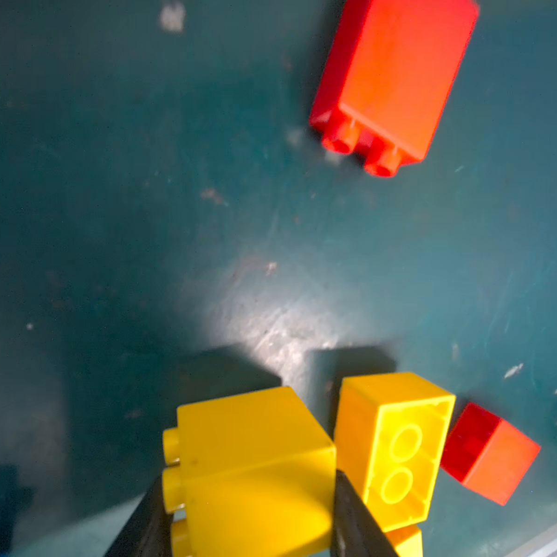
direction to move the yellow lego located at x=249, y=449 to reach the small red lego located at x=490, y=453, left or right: right
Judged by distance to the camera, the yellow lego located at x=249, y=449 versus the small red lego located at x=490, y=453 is closer.
